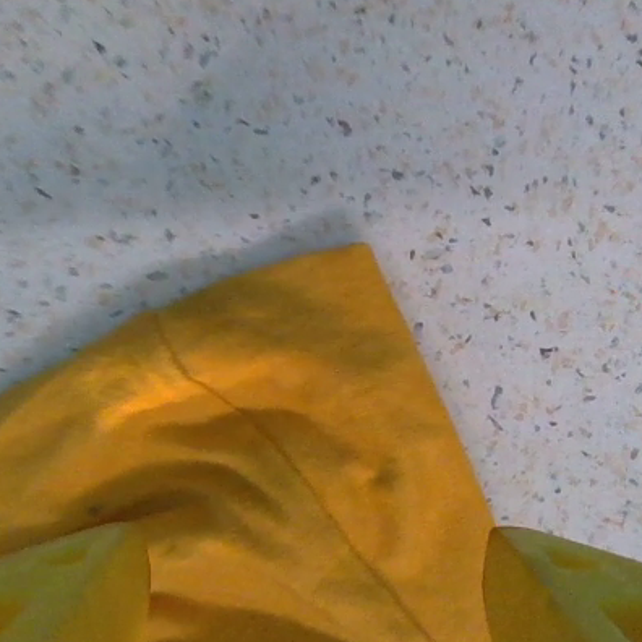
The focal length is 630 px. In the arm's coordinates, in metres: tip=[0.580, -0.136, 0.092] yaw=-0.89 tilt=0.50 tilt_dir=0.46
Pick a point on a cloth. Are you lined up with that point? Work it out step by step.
Cloth: at (261, 419)
Where the gripper would land: (286, 470)
Error right in the picture ~ -0.006 m
Error up in the picture ~ 0.012 m
Picture right, in the arm's axes = (cos(yaw), sin(yaw)) = (cos(-0.89), sin(-0.89)) = (0.629, -0.777)
Picture up, in the arm's axes = (-sin(yaw), cos(yaw)) = (0.777, 0.629)
Move = error right * picture right + error up * picture up = -0.006 * (0.629, -0.777) + 0.012 * (0.777, 0.629) = (0.006, 0.012) m
New position = tip + move = (0.580, -0.136) + (0.006, 0.012) = (0.586, -0.124) m
Distance to move = sqrt(0.006**2 + 0.012**2) = 0.013 m
Lined up (within 0.02 m)? 0.013 < 0.02, so yes
